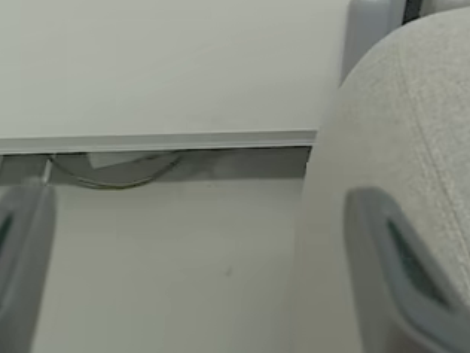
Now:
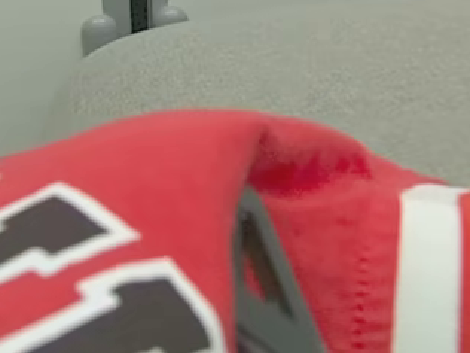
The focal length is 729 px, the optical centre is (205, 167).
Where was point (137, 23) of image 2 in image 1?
[412, 3]
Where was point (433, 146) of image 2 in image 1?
out of view
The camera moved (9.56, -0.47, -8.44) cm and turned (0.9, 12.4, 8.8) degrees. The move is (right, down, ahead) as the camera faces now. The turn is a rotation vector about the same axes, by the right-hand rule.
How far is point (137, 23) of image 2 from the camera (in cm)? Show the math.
In image 1: (412, 3)
Lens distortion: small
Corrected for the turn = (412, 3) rotated by (-0.9, -12.4, -8.8) degrees = (224, 3)
Disparity in x = 224 - 137 = 87 px
Pixels from centre = 224 - 205 = 19 px
Depth = (focal length * move right - pixels from centre * move ahead) / disparity = (729 * 9.56 - 19 * (-8.44)) / 87 = (6969.24 - (-160.36)) / 87 = 7129.6 / 87 = 81.9 cm
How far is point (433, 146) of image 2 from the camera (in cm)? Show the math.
In image 1: out of view, so can't triangulate
Depth ≈ 36.3 cm
